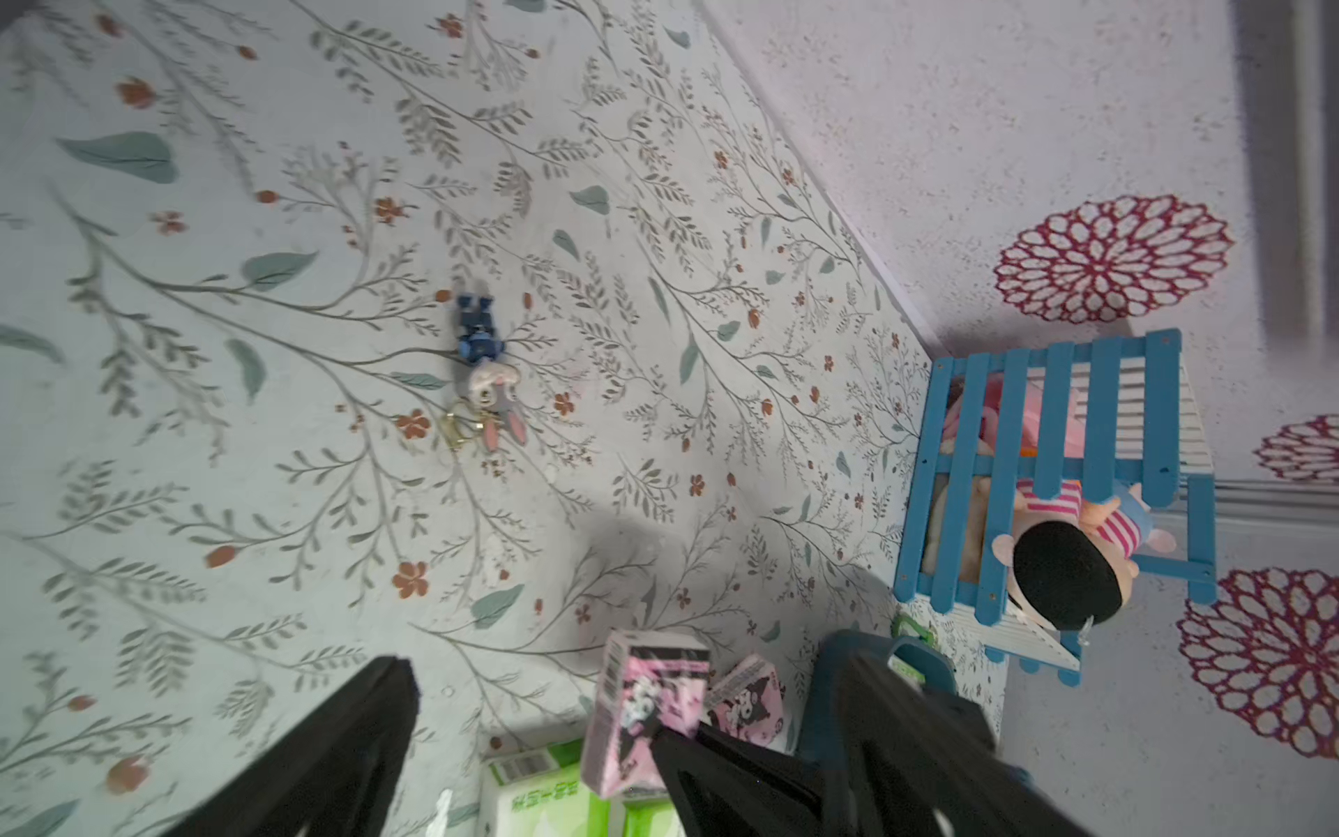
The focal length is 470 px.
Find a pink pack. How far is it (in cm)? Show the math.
Pixel: (653, 675)
Edge pixels: (595, 706), (696, 727)
Size in pixels = sqrt((696 - 595)^2 + (727 - 706)^2) = 103 px
Real size ≈ 5.4 cm
Distance = focal length * real size / size in pixels = 470 * 5.4 / 103 = 24.6 cm
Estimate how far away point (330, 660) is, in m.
0.217
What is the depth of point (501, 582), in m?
0.275
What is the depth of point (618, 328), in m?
0.332
